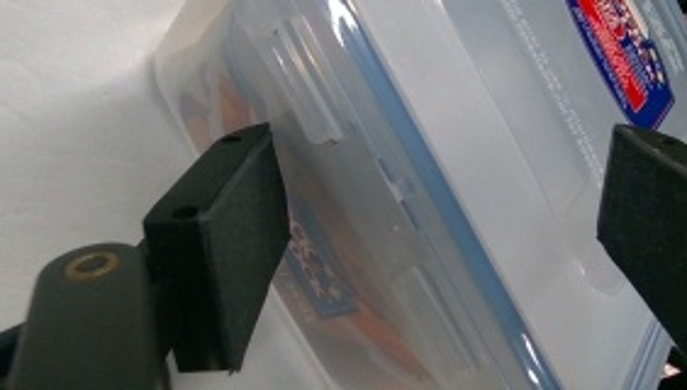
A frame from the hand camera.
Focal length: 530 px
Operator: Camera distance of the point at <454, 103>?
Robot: 9.2 centimetres
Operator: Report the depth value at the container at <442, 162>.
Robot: 8.3 centimetres
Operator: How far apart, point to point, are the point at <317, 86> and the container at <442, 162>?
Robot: 2.3 centimetres
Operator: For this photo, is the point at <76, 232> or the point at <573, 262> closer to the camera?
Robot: the point at <573, 262>
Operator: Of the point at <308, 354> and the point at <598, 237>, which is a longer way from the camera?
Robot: the point at <308, 354>
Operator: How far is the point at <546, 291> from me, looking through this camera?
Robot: 9.4 centimetres
